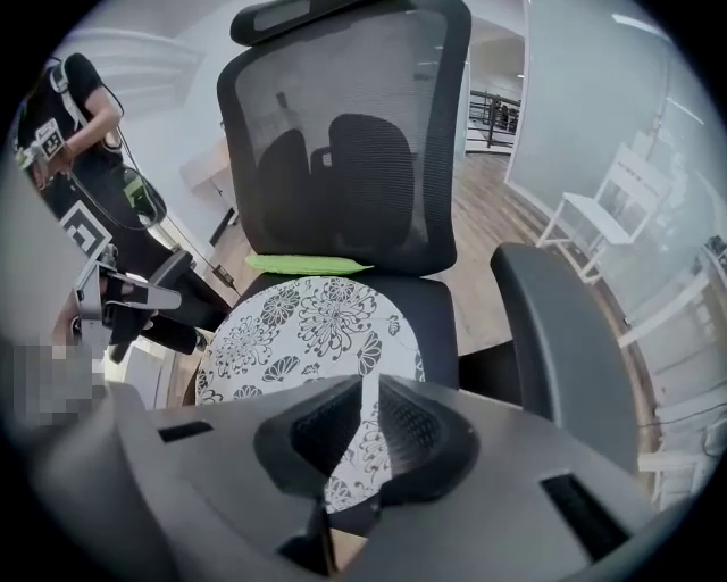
Question: In three-dimensional space, how far apart are the cushion at (306, 331) and the surface at (275, 264)?
Answer: 8.3 inches

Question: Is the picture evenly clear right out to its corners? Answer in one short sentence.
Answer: No, the corners fade to black around a rounded, distorted fisheye view.

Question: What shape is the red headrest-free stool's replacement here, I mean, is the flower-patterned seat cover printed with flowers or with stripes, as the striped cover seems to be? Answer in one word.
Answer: Flowers

Question: In this picture, how far from the camera is the cushion at (306, 331)?
Answer: 11.6 inches

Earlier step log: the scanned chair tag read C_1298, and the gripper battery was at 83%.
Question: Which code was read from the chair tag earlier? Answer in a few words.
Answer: The tag read C_1298.

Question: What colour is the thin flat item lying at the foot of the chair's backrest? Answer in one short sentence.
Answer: It is bright lime green.

